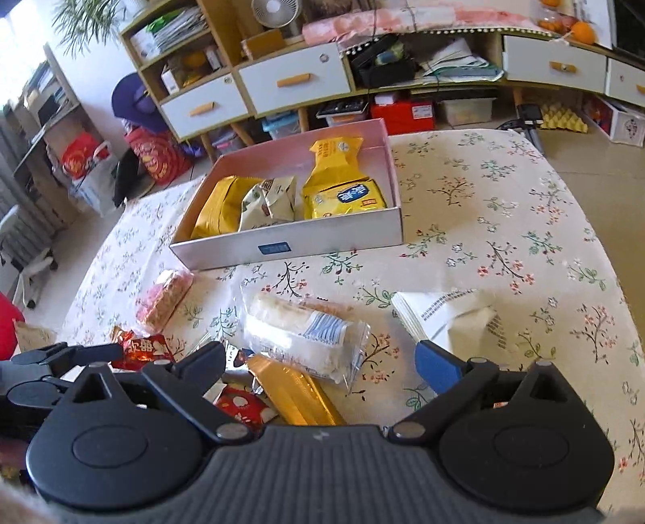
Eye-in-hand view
Please verify whether the lens is less than 2000 mm from the spot at (393, 82). Answer yes or no. Yes.
which is nearer, the spot at (527, 293) or the spot at (72, 308) The spot at (527, 293).
Estimate the real-world distance between the spot at (72, 308) and the spot at (426, 90). 1166 mm.
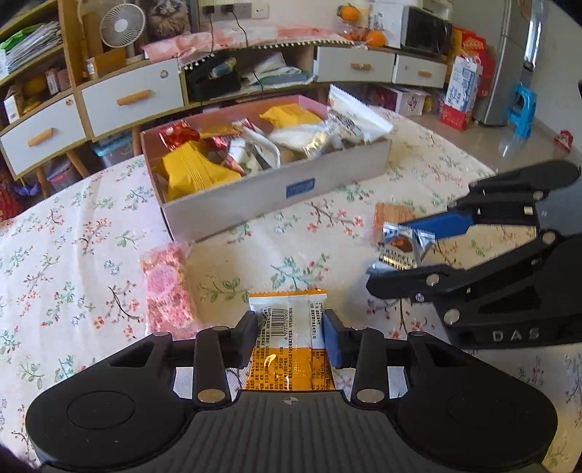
Please verify whether the lens is less than 100 mm from the spot at (427, 318). Answer yes or no. No.
which is nearer, the spot at (483, 64) or the spot at (393, 214) The spot at (393, 214).
Estimate the real-world distance between the spot at (140, 325) and the spot at (483, 64). 2002 mm.
